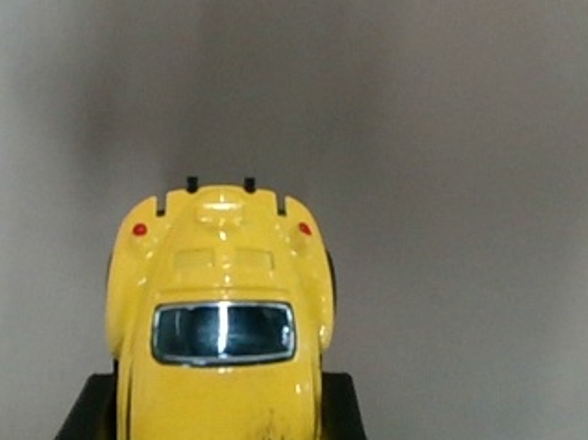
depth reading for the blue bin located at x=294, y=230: not in the image
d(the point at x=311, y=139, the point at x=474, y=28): 7.3 cm
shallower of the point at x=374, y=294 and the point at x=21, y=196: the point at x=21, y=196
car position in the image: x=220, y=328
